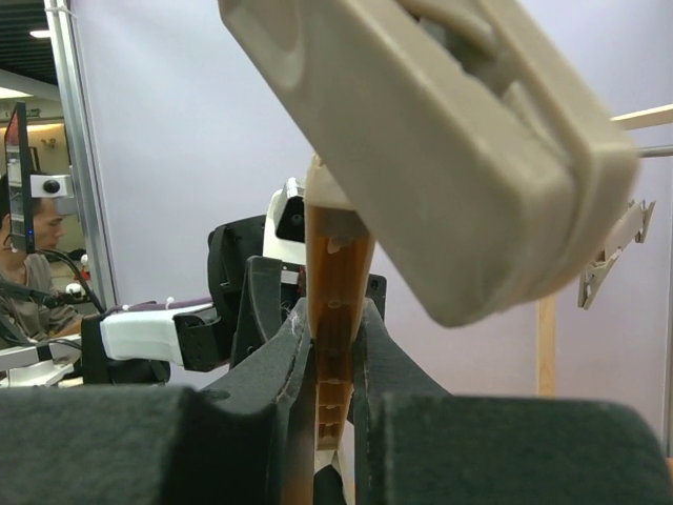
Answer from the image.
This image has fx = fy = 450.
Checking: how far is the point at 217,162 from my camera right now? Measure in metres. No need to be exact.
About 0.78 metres.
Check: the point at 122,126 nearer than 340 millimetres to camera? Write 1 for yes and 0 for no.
0
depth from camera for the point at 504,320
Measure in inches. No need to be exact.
About 32 inches.
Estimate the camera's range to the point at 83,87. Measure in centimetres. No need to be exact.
About 77 centimetres.
